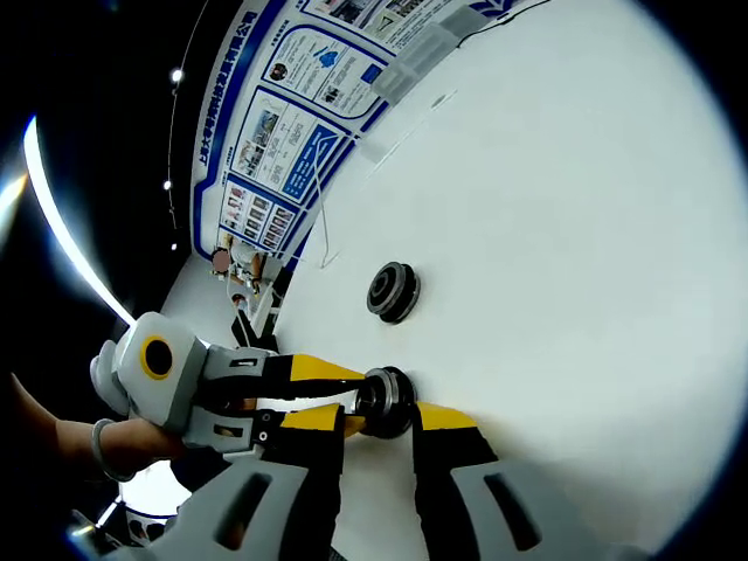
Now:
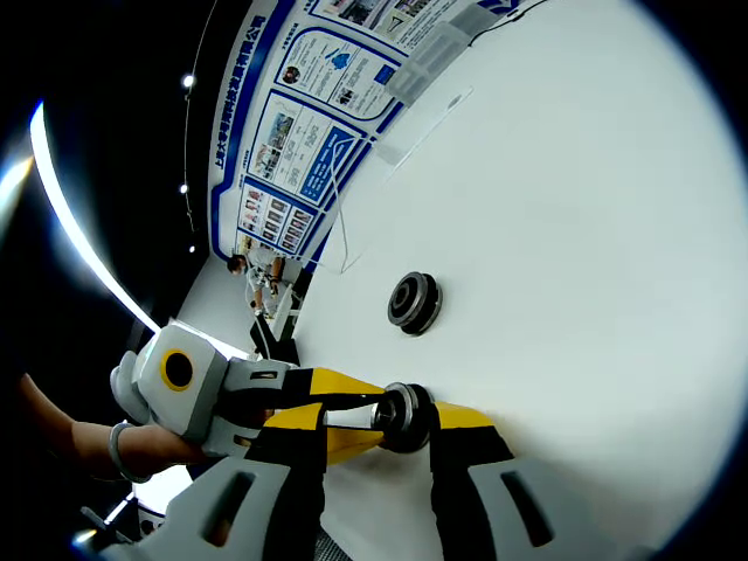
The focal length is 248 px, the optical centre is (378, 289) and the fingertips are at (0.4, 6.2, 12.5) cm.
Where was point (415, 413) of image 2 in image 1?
[395, 397]
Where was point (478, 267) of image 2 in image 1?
[456, 256]
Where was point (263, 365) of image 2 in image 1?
[242, 352]
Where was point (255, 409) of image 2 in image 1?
[235, 398]
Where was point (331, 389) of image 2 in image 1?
[311, 375]
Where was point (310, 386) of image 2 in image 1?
[290, 372]
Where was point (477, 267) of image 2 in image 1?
[454, 256]
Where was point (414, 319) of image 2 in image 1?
[392, 307]
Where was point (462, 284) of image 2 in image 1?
[441, 275]
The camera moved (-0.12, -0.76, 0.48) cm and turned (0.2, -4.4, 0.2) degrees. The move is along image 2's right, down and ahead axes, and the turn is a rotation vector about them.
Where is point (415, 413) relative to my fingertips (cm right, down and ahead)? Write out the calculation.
Match in image 1: (395, 397)
Lens distortion: too large to triangulate
Depth ≈ 11.5 cm
Right of the camera ≈ 1.9 cm
Down from the camera ≈ 6.4 cm
From the fingertips = (right, down, depth) - fingertips = (1.9, 6.4, 11.5) - (0.4, 6.2, 12.5) = (1.5, 0.2, -1.0) cm
Would closing now pinch that exact spot? yes
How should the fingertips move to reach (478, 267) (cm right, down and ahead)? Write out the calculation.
Match in image 1: (456, 256)
Lens distortion: small
Without the rotation = (456, 256) rotated by (-0.2, 4.4, -0.2) degrees = (477, 256)
Shift in y = 256 - 267 = -11 px
Pixels from centre = 256 - 289 = -33 px
Depth = (focal length · move down - pixels from centre · move ahead) / shift = (248 · (-0.76) - (-33) · 0.48) / (-11) = (-188.48 - (-15.84)) / (-11) = -172.64 / (-11) = 15.7 cm
Right of the camera ≈ 6.7 cm
Down from the camera ≈ -1.5 cm
From the fingertips = (right, down, depth) - fingertips = (6.7, -1.5, 15.7) - (0.4, 6.2, 12.5) = (6.3, -7.7, 3.2) cm
Would closing now pinch that exact spot? no
